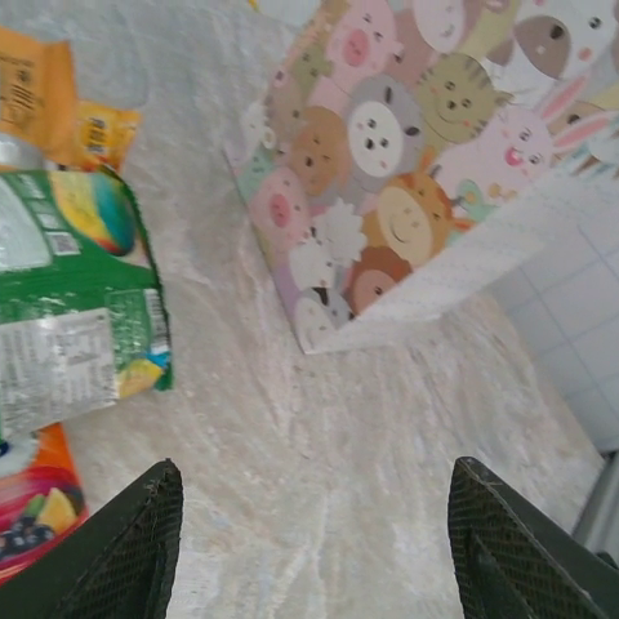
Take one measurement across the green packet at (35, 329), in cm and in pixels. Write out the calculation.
Actual span ~ 12.4 cm
Edges: (35, 172), (35, 428)
Span in pixels = 428 - 172 = 256 px
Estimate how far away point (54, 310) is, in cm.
22.6
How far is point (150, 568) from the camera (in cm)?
8.0
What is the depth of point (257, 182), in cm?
40.9
